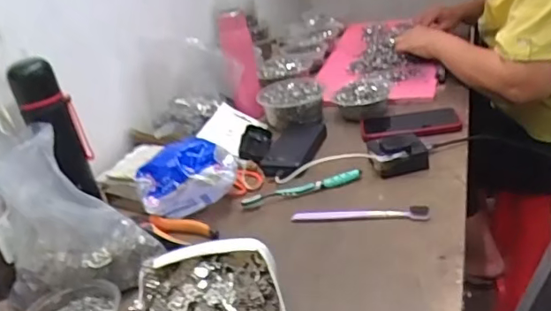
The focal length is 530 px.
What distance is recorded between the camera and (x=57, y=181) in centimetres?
63.6

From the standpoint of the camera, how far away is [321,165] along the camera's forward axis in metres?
0.785

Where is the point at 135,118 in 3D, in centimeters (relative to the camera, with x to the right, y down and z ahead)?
(-28.6, -7.5, 107.8)

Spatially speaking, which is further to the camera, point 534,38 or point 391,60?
point 391,60

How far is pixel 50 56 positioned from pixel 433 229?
767 millimetres

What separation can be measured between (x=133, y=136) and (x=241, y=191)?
30.0 centimetres

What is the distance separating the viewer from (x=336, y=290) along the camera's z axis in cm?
60.0

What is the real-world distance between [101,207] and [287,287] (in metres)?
0.260

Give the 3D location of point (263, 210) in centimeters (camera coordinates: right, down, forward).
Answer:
(-1.7, 8.0, 76.6)

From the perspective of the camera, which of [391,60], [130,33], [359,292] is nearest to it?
[359,292]

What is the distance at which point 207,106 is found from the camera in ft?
3.392

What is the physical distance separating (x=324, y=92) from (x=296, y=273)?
46.1 cm

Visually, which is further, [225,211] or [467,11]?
[467,11]

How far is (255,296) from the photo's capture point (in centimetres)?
54.5

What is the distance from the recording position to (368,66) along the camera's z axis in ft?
3.876

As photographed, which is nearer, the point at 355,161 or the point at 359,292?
the point at 359,292

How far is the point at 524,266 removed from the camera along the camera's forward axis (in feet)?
4.443

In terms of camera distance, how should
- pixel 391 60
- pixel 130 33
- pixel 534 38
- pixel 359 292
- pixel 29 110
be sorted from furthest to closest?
pixel 391 60, pixel 130 33, pixel 534 38, pixel 29 110, pixel 359 292

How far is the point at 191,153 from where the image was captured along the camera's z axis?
766mm

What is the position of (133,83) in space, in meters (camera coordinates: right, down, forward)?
(-0.281, -0.143, 1.044)

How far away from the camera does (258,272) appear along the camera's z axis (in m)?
0.553

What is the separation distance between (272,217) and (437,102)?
43.3cm

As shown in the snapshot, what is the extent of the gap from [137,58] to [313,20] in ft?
2.180
